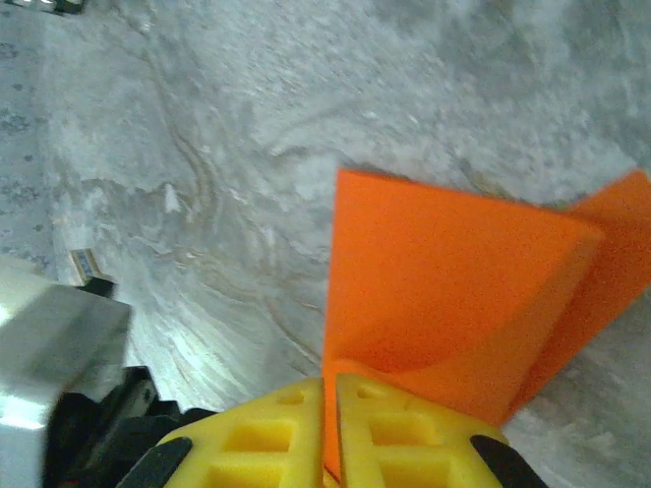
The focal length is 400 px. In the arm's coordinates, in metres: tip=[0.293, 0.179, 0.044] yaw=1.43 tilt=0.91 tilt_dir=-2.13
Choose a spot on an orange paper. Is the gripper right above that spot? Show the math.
Orange paper: at (453, 284)
Going straight down, the gripper lands at: (402, 363)
Gap right in the picture ≈ 0.016 m
Gap up in the picture ≈ 0.025 m
Picture right, in the arm's axes = (cos(yaw), sin(yaw)) = (cos(1.43), sin(1.43)) = (0.140, 0.990)
Picture up, in the arm's axes = (-sin(yaw), cos(yaw)) = (-0.990, 0.140)
Move = gap right × picture right + gap up × picture up = 0.016 × (0.140, 0.990) + 0.025 × (-0.990, 0.140) = (-0.023, 0.019) m
Target = tip + move = (0.293, 0.179) + (-0.023, 0.019) = (0.270, 0.198) m
Length of the move = √((-0.023)² + 0.019²) = 0.030 m
Lined up (within 0.02 m)? 0.030 ≥ 0.02, so no
